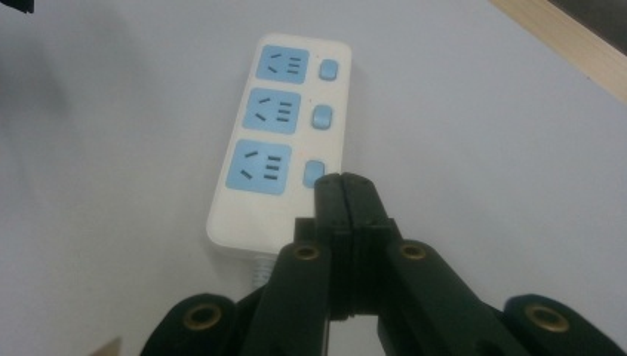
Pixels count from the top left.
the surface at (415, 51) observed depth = 11 inches
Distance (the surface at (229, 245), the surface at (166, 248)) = 2 inches
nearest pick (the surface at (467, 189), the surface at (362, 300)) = The surface at (362, 300)
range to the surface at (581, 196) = 9 inches
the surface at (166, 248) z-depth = 8 inches
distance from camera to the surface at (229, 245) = 7 inches
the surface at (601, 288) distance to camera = 8 inches
